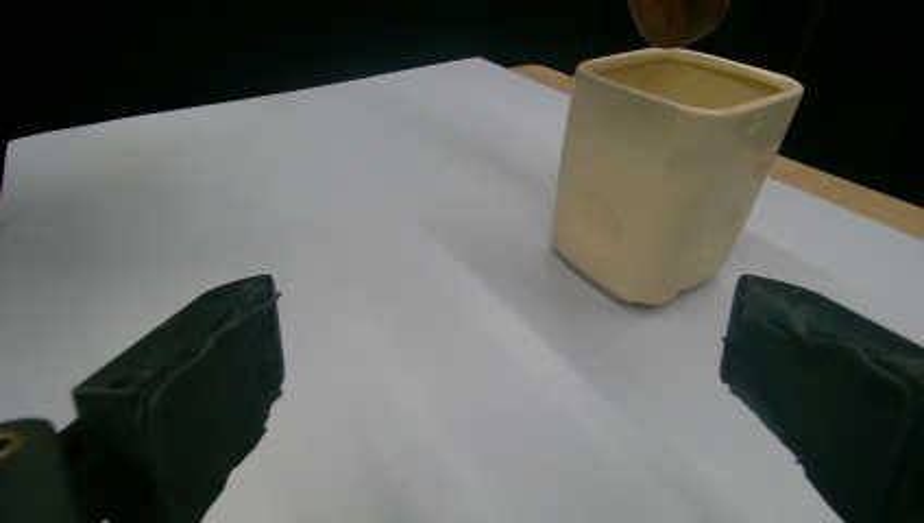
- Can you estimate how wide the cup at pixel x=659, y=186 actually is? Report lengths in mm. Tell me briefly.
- A grasp on the cup at pixel x=659, y=186 requires a jaw opening of about 96 millimetres.
